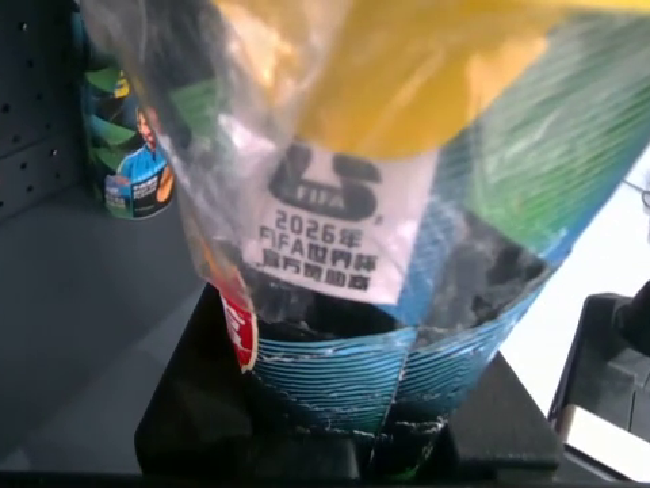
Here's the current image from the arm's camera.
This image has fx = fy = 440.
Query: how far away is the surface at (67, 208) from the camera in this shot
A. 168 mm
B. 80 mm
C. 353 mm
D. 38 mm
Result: C
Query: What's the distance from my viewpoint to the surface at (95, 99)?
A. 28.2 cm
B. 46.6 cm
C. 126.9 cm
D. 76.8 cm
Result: A
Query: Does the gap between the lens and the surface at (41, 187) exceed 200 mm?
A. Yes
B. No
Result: A
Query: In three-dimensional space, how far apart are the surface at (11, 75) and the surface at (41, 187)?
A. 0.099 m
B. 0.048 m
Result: A
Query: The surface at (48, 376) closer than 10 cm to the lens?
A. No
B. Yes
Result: A
